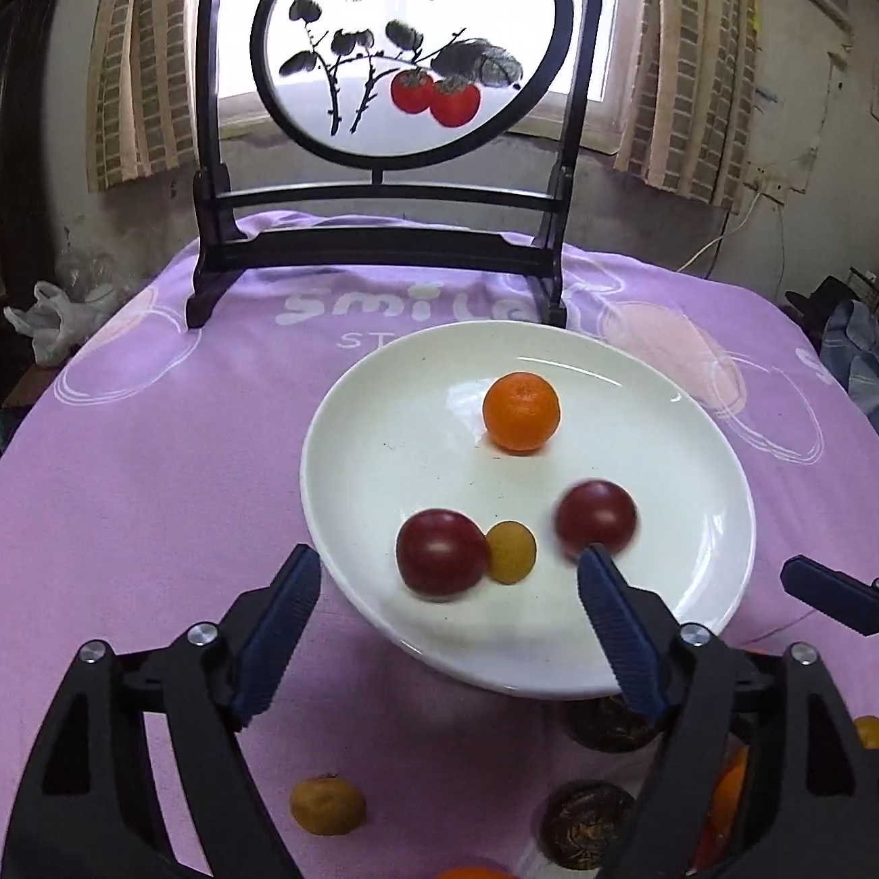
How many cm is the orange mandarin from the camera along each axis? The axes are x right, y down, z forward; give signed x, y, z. (4.0, -1.9, 22.9)
